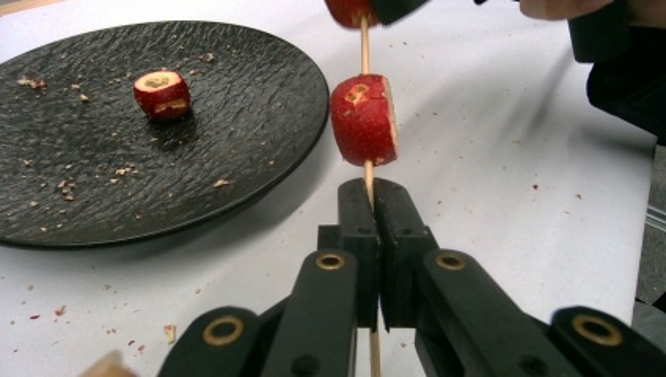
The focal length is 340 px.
Measured from the camera, the plate seen at x=96, y=189 is 0.161 meters away.
In the depth comparison of the point at x=278, y=33 and the point at x=335, y=239, the closer one is the point at x=335, y=239.
The camera is separated from the point at x=608, y=109 by 0.212 meters.
The point at x=104, y=106 lies at roughly 0.209 meters from the camera.
